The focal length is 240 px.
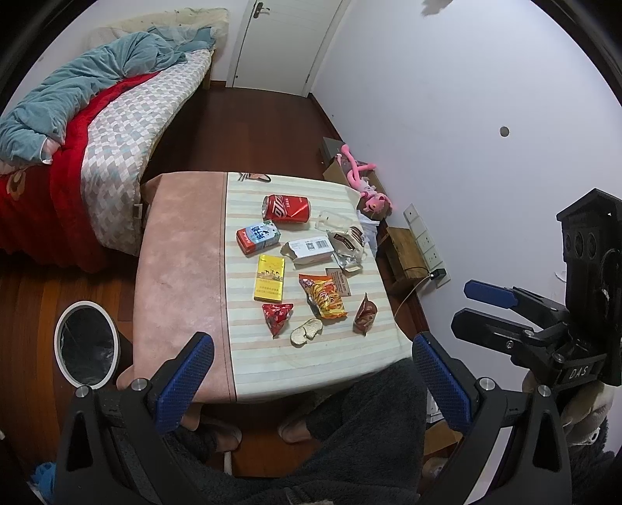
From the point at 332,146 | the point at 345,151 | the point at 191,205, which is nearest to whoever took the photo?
the point at 191,205

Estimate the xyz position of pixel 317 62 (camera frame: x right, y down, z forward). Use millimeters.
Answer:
(49, -2125, 1845)

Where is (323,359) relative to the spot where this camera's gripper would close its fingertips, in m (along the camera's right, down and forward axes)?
(0.021, 0.152, 0.311)

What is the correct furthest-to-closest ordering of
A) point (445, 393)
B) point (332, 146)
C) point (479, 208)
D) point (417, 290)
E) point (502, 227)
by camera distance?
point (332, 146) → point (417, 290) → point (479, 208) → point (502, 227) → point (445, 393)

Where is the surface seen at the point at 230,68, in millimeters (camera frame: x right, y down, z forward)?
(-836, -1977, 1703)

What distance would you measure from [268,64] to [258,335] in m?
2.582

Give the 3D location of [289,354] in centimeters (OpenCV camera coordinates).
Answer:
(-4.4, 17.0, 42.6)

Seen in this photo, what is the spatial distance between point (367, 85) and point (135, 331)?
1851 millimetres

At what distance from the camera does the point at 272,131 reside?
5.257ft

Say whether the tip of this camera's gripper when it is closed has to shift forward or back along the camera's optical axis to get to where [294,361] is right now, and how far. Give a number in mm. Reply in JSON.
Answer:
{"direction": "forward", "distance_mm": 290}

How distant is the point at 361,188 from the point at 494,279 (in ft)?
2.577

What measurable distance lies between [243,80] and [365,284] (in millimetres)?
2522

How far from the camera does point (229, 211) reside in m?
0.544

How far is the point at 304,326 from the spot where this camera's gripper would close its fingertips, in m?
0.339

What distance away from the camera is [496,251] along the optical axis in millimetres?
721

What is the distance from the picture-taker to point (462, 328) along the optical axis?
0.115m

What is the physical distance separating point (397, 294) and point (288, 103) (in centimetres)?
207.4

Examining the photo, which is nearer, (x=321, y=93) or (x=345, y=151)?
(x=345, y=151)

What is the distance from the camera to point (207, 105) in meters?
1.565

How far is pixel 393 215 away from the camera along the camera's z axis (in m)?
1.252

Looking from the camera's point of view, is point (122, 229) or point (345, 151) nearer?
point (122, 229)

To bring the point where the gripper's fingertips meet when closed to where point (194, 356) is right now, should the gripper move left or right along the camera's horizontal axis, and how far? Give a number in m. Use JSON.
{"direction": "left", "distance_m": 0.052}

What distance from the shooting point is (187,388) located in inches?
3.15

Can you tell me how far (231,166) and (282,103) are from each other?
4.059 ft

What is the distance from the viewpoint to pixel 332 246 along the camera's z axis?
588 millimetres

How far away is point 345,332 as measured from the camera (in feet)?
1.599

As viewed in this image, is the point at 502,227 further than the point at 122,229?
Yes
